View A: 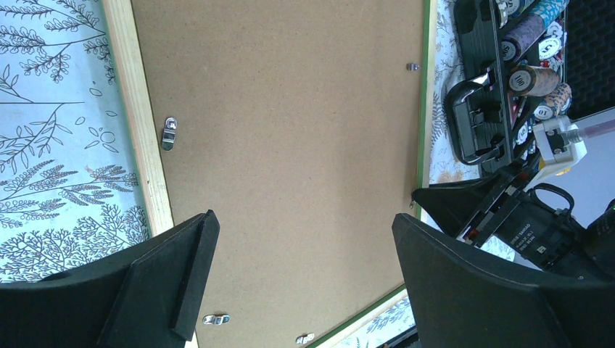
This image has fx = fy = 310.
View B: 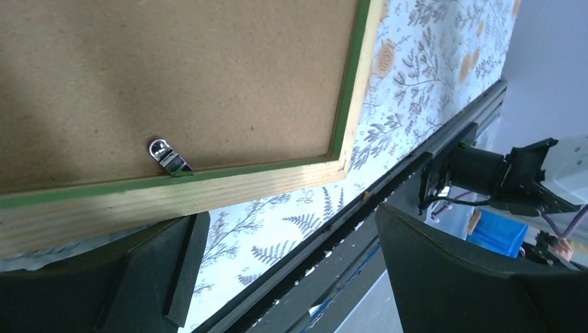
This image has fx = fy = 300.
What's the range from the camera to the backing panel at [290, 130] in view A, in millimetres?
About 278 millimetres

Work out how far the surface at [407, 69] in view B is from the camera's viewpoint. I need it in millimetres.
About 272 millimetres

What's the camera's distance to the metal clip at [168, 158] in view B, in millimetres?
About 129 millimetres

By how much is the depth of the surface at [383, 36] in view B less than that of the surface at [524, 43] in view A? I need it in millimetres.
169 millimetres

